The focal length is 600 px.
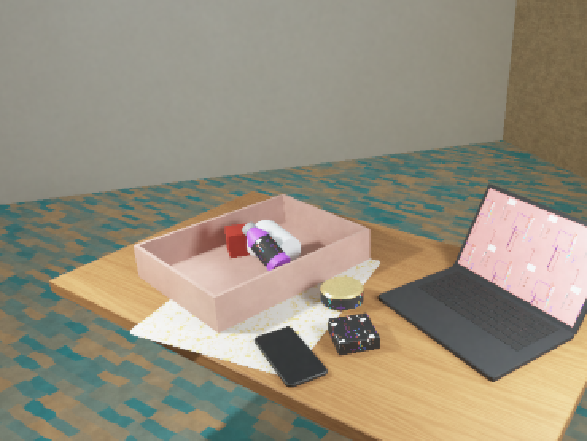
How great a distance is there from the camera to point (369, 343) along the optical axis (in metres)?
1.023

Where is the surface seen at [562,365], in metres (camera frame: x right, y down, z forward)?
(0.451, 0.244, 0.954)

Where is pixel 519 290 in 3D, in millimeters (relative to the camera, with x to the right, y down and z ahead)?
(441, 137, 1118)

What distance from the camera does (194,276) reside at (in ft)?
4.280

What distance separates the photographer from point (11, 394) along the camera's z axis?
2408mm

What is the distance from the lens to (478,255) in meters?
1.215

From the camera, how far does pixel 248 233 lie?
4.113 ft

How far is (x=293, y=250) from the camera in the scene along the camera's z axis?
1.290 meters

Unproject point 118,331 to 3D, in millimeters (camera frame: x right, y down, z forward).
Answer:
(-762, 495, 2745)

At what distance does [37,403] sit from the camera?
2346 mm

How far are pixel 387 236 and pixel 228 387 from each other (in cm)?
118.7

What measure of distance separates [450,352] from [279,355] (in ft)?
0.968

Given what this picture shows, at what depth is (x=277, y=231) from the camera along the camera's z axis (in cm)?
129.3

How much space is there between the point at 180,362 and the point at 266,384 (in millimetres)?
1627

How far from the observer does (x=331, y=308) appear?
114.5 centimetres
